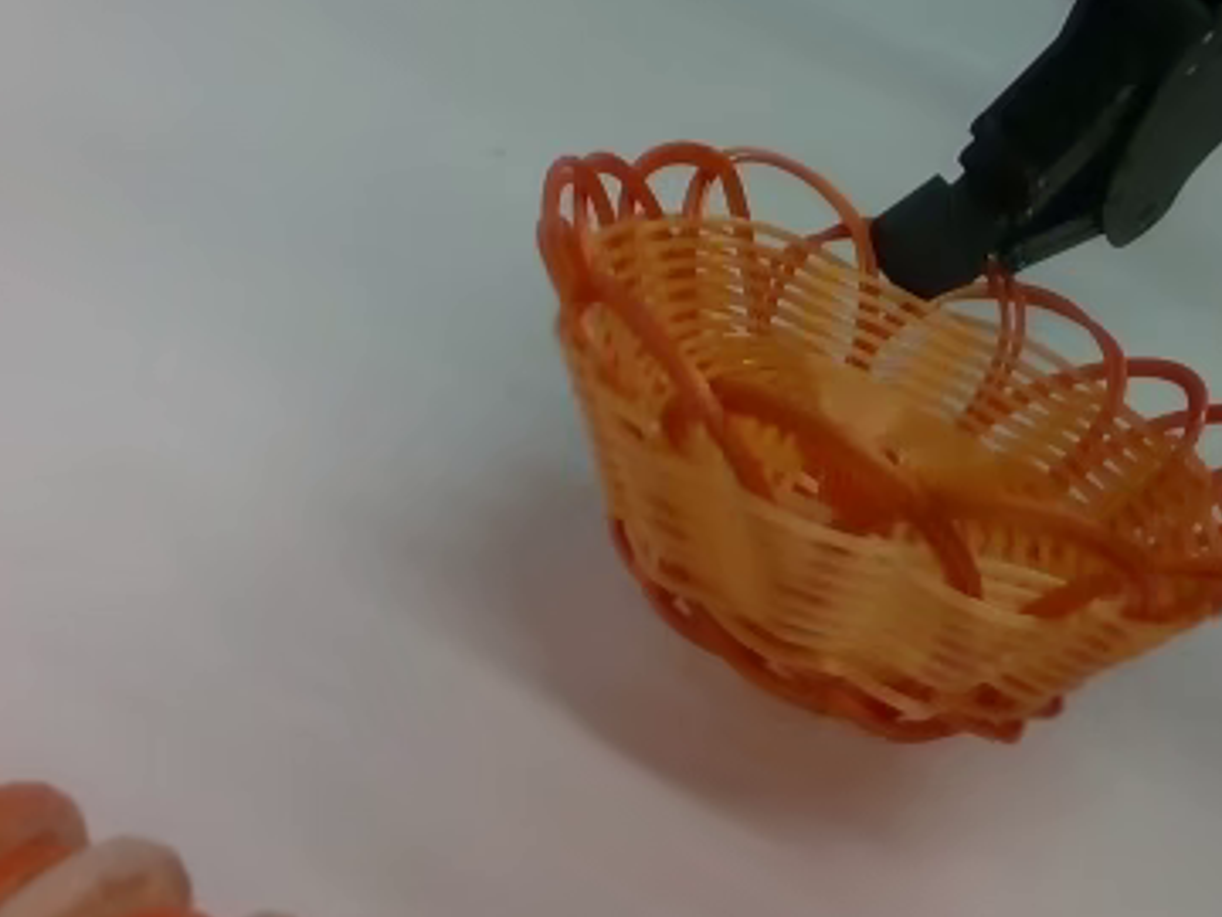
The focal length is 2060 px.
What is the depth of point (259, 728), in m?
0.303
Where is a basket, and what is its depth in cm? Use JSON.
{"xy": [908, 585], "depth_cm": 29.3}
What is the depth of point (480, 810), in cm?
30.0
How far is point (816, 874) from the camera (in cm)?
30.8
